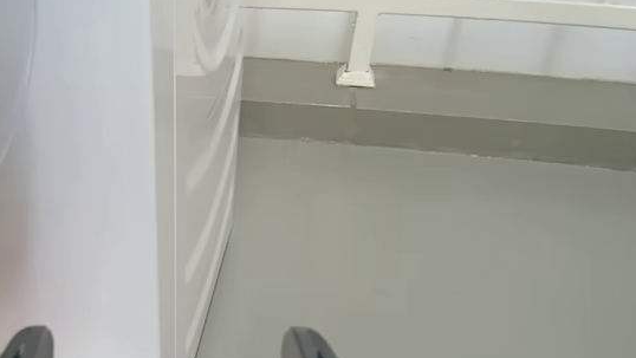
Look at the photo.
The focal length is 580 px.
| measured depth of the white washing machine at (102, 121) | 37cm |
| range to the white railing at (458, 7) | 139cm |
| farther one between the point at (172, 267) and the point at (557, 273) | the point at (557, 273) |
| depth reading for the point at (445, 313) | 88cm |
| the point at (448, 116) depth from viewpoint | 132cm |
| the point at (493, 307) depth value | 90cm |
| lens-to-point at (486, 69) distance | 156cm |
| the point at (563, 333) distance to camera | 87cm |
